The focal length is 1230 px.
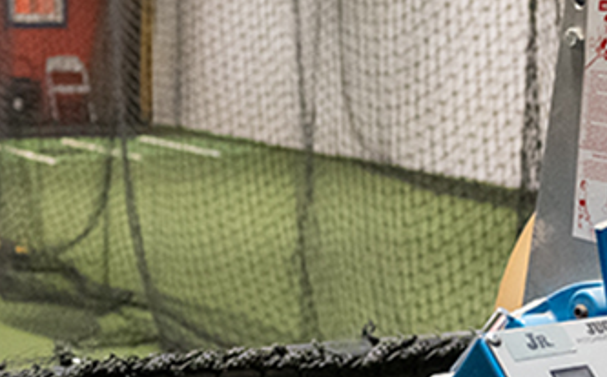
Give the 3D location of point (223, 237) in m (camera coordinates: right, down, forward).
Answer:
(-0.37, 0.23, 5.71)

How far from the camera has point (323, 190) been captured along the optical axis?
657 centimetres

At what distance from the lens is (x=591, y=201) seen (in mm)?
1099

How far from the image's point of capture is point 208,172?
703 centimetres

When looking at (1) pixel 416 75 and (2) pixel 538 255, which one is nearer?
(2) pixel 538 255

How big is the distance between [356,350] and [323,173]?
17.2 feet

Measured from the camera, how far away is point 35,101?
5082 mm

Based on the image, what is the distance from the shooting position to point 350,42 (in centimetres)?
630

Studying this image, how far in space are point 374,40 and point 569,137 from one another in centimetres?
539

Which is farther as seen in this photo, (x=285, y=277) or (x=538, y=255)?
(x=285, y=277)

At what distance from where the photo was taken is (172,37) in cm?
654

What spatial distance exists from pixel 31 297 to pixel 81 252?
0.59m

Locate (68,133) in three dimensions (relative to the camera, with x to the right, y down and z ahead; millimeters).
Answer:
(-977, -228, 5077)

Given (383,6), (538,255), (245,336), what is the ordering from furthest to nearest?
1. (383,6)
2. (245,336)
3. (538,255)

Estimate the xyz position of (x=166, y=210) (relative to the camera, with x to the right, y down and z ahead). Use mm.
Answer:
(-681, 108, 6094)

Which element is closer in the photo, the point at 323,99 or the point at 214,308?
the point at 214,308

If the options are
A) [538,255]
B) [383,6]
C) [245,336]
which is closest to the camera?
[538,255]

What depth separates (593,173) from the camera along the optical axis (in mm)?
1100

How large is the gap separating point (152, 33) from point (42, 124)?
4.10ft

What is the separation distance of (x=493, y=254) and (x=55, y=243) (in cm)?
204

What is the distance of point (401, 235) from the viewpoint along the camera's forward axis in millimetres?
5859

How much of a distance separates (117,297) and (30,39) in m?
1.25

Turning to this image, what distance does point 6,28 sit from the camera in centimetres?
513
